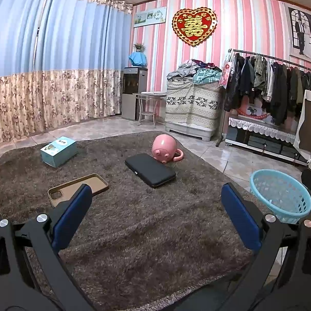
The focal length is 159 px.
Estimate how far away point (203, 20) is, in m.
2.027
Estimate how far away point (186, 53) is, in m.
2.403
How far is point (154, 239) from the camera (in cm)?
23.5
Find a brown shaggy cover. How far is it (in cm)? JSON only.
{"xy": [130, 209], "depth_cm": 30.4}
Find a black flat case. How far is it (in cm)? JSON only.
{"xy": [150, 169], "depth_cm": 42.6}
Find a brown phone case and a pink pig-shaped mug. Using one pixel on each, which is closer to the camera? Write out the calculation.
Brown phone case: pixel (93, 184), depth ≈ 36.7 cm
Pink pig-shaped mug: pixel (165, 148), depth ≈ 47.9 cm
Comparison: 36.7 < 47.9
Answer: brown phone case
